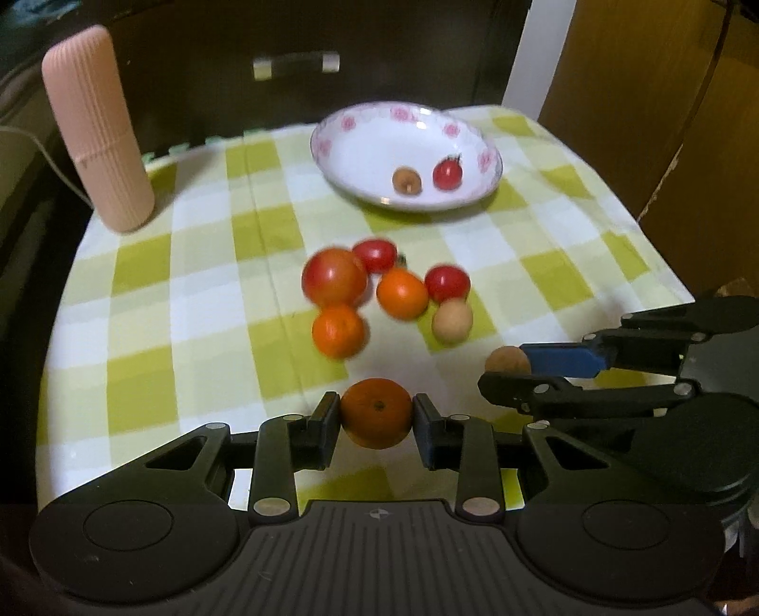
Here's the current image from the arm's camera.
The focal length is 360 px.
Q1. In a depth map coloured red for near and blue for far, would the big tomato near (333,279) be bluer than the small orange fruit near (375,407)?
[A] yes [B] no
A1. A

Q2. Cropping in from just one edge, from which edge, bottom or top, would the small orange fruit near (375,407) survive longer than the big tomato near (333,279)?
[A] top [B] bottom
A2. A

